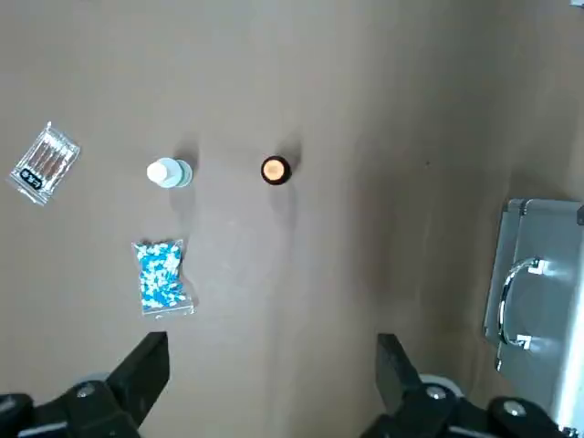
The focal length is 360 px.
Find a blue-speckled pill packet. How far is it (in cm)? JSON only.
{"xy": [162, 294], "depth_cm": 62.6}
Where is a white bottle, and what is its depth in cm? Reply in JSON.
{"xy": [167, 172], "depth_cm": 51.8}
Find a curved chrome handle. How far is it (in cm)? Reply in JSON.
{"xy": [522, 341], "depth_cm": 42.9}
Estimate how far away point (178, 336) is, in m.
0.64
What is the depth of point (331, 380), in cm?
64.2
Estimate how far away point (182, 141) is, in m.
0.60
